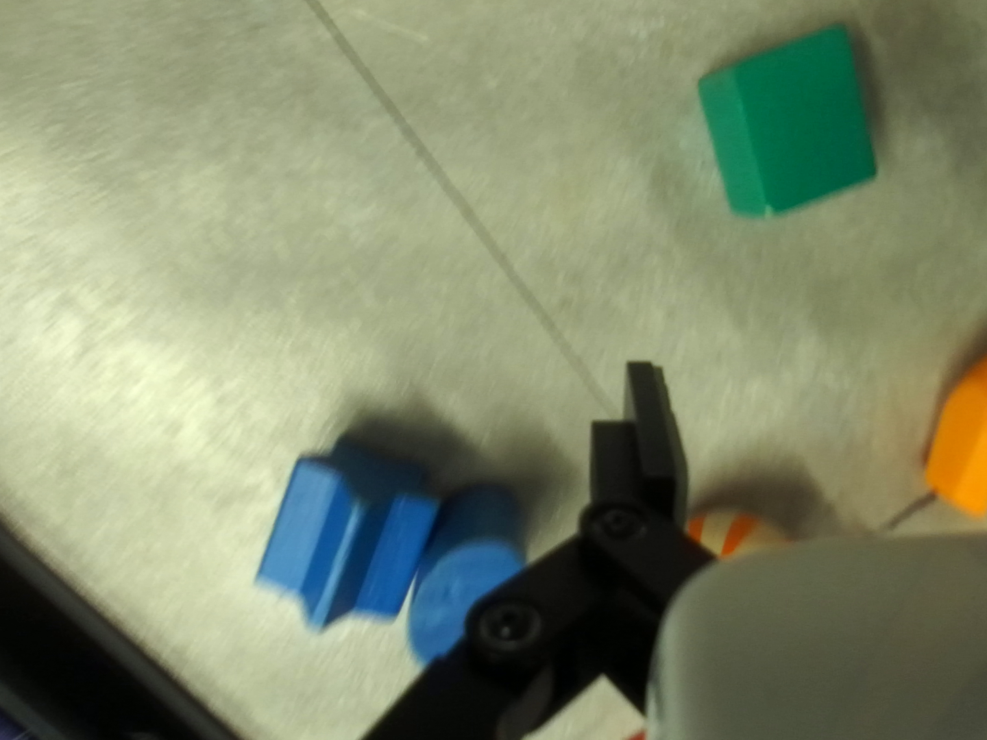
If some code reports x(the green block @ (796, 124)) > x(the blue ridged block @ (341, 528)) for this photo, which way across the image, left or right, does its x-axis run?
Right
Is it untrue that the green block @ (796, 124) is not right of the blue ridged block @ (341, 528)?
Yes
